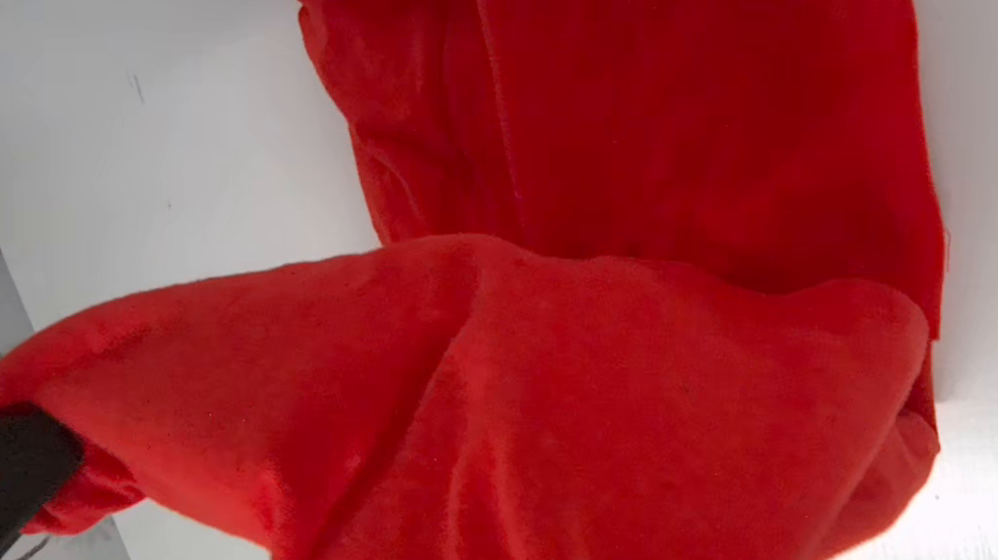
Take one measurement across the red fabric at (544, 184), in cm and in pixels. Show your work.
Physical size: about 28.4 cm
Endpoints: (306, 42), (932, 417)
Apparent size = sqrt((932 - 306)^2 + (417 - 42)^2) = 730 px
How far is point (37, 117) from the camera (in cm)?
45.0
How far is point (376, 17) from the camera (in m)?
0.276
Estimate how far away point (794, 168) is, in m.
0.203
